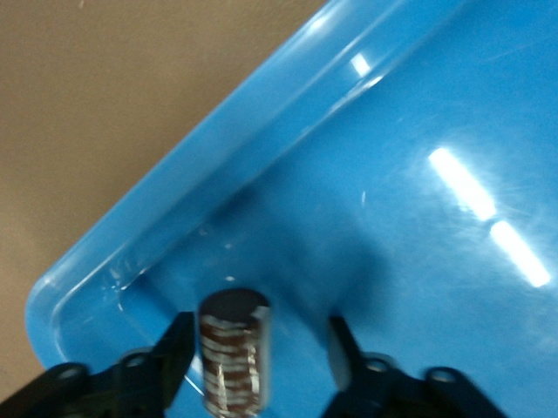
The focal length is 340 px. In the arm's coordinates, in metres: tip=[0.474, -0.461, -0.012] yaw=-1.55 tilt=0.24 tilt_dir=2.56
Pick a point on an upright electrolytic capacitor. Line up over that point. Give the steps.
Upright electrolytic capacitor: pixel (234, 362)
Going straight down, the gripper lands at: (260, 340)
Gap right in the image ~ -0.002 m
Gap up in the image ~ 0.015 m (measured parallel to the ground, though from here the point appears below the landing spot)
Image right, in the arm's axes = (cos(yaw), sin(yaw)) = (cos(-1.55), sin(-1.55)) = (0.021, -1.000)
Image up, in the arm's axes = (-sin(yaw), cos(yaw)) = (1.000, 0.021)
Move = gap right * image right + gap up * image up = -0.002 * (0.021, -1.000) + 0.015 * (1.000, 0.021) = (0.015, 0.002) m
New position = tip + move = (0.474, -0.461) + (0.015, 0.002) = (0.489, -0.459) m
Length of the move = sqrt(0.015**2 + 0.002**2) = 0.015 m
Lined up to begin with (within 0.02 m)? 0.015 < 0.02, so yes
